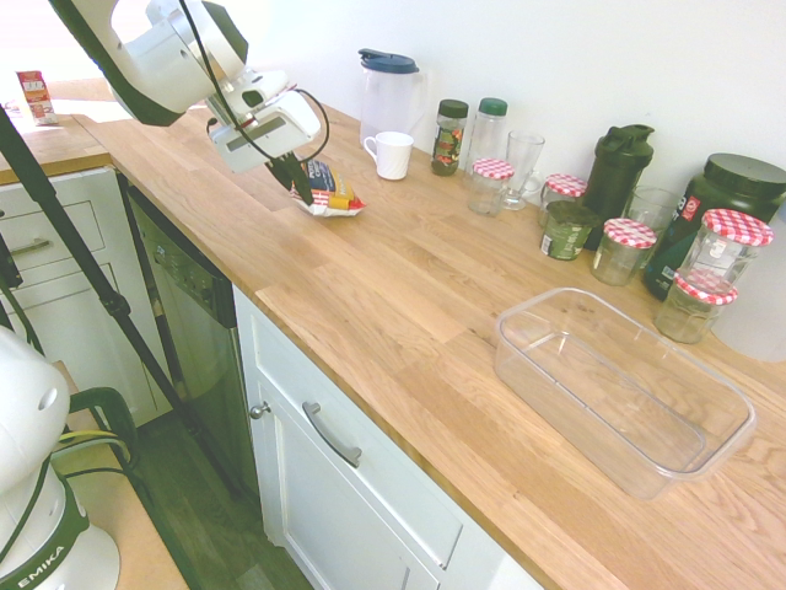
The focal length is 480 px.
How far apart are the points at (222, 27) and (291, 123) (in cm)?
15.4
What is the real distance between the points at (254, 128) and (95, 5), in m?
0.308
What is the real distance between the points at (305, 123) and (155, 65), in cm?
20.5
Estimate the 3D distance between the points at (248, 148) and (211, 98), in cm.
9.6
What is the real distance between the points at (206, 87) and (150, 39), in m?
0.078
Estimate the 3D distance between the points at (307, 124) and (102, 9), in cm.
29.8
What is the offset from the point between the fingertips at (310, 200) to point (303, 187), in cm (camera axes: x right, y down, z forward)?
-0.6, -1.8, -2.6
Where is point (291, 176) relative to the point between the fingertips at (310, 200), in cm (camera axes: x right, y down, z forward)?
-2.4, -3.3, -4.1
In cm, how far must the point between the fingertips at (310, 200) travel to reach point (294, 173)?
6.2
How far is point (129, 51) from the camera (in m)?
0.571
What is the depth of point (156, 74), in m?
0.579
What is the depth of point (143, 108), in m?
0.589
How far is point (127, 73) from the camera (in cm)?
54.1
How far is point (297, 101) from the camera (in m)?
0.705
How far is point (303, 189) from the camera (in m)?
0.809
